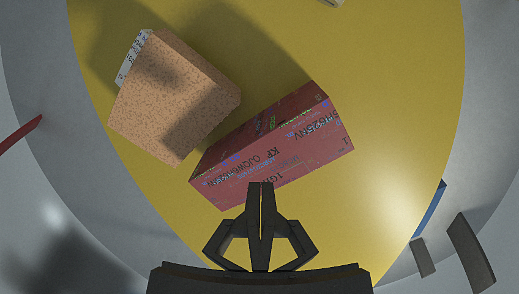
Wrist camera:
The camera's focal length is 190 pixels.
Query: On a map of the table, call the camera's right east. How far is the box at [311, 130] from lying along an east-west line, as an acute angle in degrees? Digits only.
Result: 36
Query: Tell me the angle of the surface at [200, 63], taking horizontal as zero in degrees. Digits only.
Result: 90
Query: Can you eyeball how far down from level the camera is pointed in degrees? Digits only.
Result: 58
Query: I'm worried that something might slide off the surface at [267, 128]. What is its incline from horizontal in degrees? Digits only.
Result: 90
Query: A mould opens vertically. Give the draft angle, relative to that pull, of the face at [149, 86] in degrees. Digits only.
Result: 76
